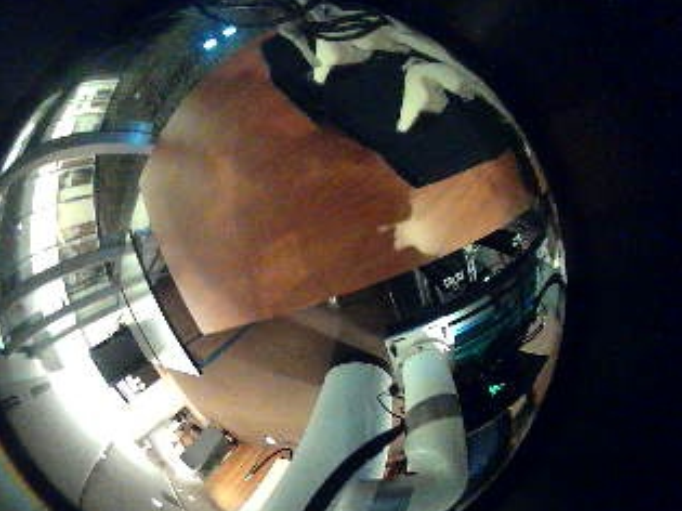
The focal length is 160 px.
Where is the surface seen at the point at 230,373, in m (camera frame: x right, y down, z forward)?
(-1.308, 1.534, 1.388)

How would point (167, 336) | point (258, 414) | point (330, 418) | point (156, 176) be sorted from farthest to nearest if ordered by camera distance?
1. point (258, 414)
2. point (330, 418)
3. point (167, 336)
4. point (156, 176)

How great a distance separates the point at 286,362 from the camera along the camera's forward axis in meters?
1.194

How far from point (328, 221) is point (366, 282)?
0.334 ft

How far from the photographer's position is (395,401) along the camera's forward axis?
109.1cm

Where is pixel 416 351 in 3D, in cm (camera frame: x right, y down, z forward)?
(16.1, 17.3, 28.6)

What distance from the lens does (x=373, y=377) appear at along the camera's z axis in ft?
2.900

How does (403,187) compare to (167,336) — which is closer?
(403,187)

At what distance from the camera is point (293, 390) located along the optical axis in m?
1.261

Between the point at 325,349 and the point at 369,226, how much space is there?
3.794ft

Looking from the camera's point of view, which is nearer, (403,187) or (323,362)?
(403,187)

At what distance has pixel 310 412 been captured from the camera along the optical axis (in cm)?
130.8

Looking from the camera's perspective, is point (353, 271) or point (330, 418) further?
point (330, 418)

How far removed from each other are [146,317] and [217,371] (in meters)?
1.797

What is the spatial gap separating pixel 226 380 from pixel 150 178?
2.574 metres

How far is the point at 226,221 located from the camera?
24.8cm

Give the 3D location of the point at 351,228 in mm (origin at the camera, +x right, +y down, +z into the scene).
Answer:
(16, -37, 232)

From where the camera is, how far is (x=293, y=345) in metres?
1.149

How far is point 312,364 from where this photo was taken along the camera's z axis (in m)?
1.154

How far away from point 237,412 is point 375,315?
3.155m

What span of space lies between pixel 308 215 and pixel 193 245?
279 mm

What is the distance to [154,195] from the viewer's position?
25.3 cm

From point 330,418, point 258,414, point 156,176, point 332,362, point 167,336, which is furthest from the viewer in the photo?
point 258,414
